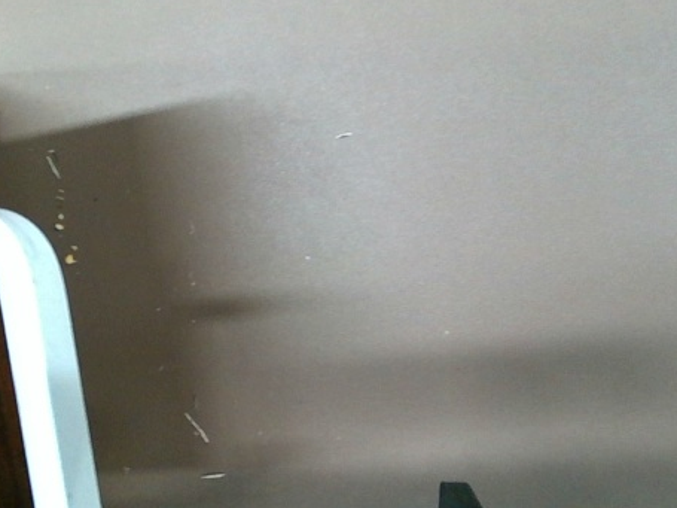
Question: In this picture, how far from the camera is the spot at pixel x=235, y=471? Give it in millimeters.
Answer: 263 millimeters

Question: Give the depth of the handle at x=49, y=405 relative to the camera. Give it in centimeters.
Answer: 11.1 centimeters

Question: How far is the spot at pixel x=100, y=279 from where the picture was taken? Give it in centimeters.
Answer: 26.9 centimeters

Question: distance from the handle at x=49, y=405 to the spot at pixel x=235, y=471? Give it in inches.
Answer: 6.6 inches

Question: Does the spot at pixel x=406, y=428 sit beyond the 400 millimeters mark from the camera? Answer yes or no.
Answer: no

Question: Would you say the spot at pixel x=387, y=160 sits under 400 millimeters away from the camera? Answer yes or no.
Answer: yes

